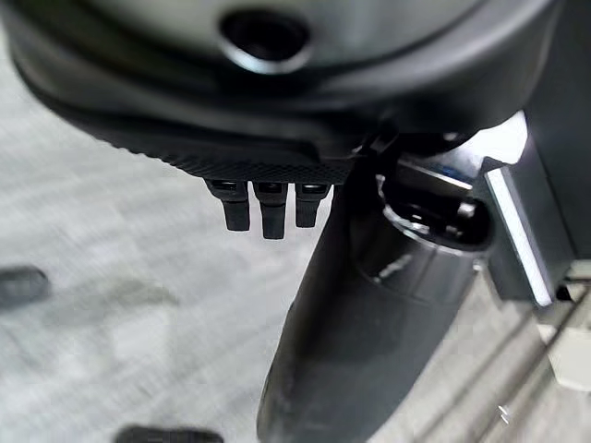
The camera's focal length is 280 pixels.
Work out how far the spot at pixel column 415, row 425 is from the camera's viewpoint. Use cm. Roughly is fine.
78 cm

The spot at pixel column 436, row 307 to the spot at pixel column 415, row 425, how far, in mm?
918 mm

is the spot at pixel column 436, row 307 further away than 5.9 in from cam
No

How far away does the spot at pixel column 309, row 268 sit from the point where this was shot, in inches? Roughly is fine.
4 in

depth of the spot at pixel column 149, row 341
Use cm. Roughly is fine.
53 cm

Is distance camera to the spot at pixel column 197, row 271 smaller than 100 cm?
Yes

